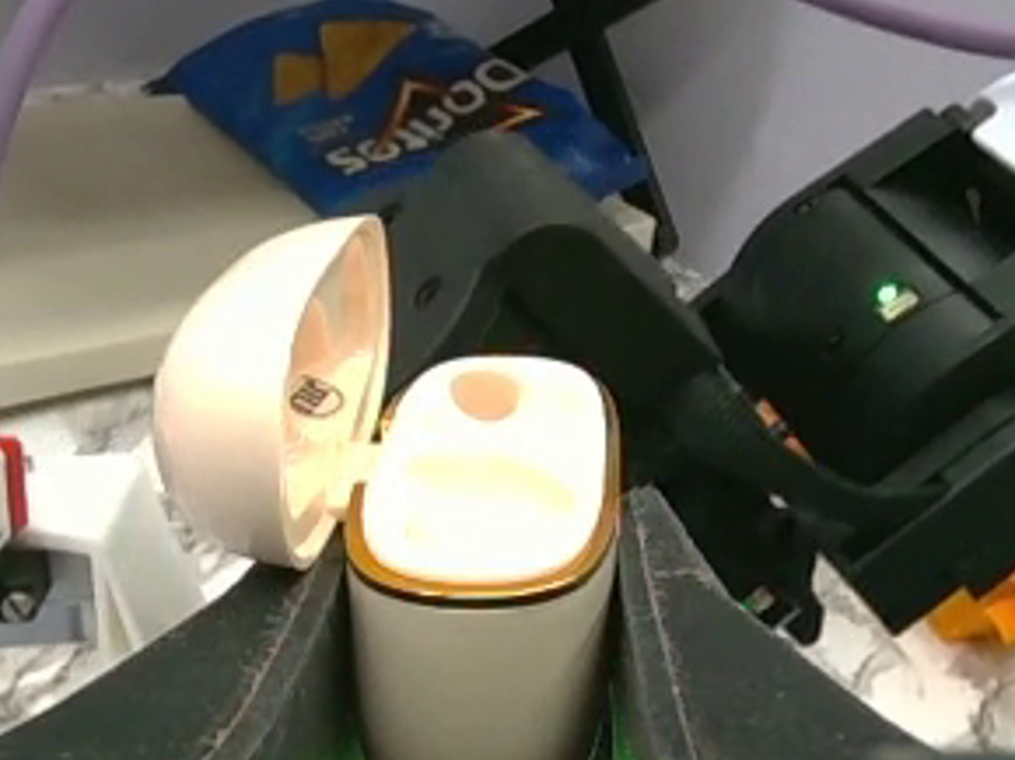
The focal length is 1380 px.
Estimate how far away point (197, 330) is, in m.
0.111
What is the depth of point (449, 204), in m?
0.230
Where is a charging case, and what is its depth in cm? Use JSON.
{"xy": [470, 495], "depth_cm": 11.7}
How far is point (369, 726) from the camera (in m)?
0.114
